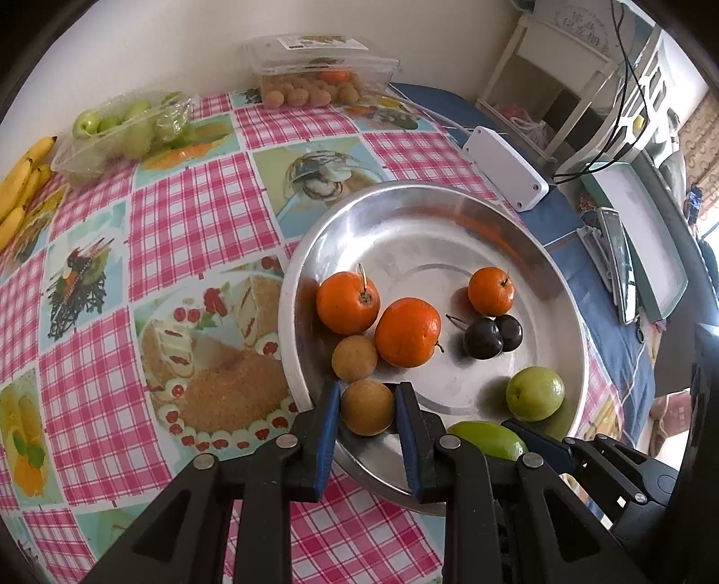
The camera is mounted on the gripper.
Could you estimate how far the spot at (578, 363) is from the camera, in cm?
17.1 cm
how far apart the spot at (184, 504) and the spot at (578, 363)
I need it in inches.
10.0 in
